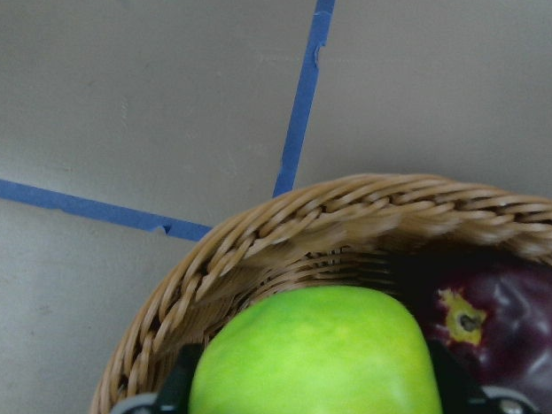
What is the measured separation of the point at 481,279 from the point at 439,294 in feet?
0.061

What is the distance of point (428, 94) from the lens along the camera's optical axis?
9.16 inches

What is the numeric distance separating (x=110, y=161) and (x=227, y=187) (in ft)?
0.211

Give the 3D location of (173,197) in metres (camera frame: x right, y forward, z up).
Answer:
(-0.056, 0.226, 0.005)

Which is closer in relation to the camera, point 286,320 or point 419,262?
point 286,320

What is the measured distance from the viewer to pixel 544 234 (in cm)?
16.6

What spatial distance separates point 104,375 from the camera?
15.8cm

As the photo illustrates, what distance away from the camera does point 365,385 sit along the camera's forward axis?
0.118 metres

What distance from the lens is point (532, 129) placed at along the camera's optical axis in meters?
0.238

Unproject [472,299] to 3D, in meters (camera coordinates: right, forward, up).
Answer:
(0.081, 0.166, -0.038)

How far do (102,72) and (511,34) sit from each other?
23.2 cm

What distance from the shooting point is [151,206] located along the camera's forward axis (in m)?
0.225

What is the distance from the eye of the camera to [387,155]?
0.232m

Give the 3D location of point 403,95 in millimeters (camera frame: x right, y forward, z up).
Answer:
(73, 232, 63)

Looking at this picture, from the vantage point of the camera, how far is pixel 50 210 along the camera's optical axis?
0.222 meters

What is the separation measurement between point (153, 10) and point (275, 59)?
2.76 inches

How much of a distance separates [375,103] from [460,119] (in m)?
0.051

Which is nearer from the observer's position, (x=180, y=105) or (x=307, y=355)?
(x=307, y=355)

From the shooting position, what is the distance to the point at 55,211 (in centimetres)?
22.2

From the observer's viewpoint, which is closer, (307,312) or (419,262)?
(307,312)
